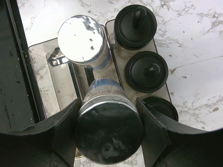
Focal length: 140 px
Q1. What's the depth to the silver-capped bottle at column 108, row 136? Measure in centimeters.
A1. The depth at the silver-capped bottle at column 108, row 136 is 10.7 cm.

Q2. How far is pixel column 59, row 38 away from the silver-capped bottle at column 108, row 136? Measure in centimeters.
A2. Between pixel column 59, row 38 and the silver-capped bottle at column 108, row 136, the distance is 12.6 cm.

Q3. Which is the more distant of pixel column 93, row 160 and pixel column 99, row 74?
A3. Looking at pixel column 93, row 160 and pixel column 99, row 74, the one further back is pixel column 99, row 74.

